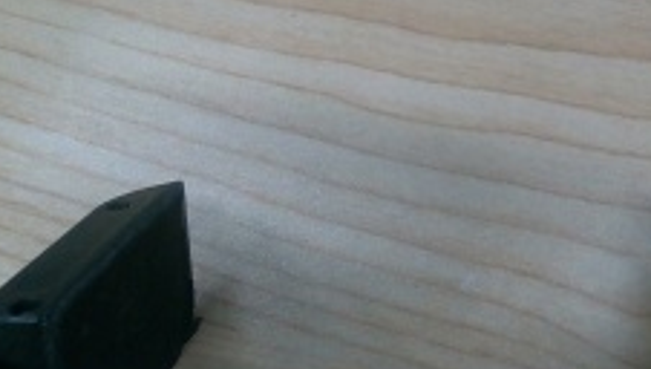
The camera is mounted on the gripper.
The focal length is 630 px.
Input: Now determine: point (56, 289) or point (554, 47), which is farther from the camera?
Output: Point (554, 47) lies farther out.
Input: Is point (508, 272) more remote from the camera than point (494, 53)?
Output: no
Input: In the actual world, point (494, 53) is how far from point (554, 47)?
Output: Approximately 1.3 cm.
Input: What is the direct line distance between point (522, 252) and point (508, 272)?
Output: approx 0.5 cm
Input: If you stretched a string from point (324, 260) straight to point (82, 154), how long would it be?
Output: Roughly 5.0 cm.
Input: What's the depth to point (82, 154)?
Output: I'd estimate 12.0 cm.
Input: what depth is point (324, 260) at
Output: Maybe 10.6 cm.
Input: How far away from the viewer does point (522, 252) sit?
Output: It's roughly 10.3 cm from the lens.
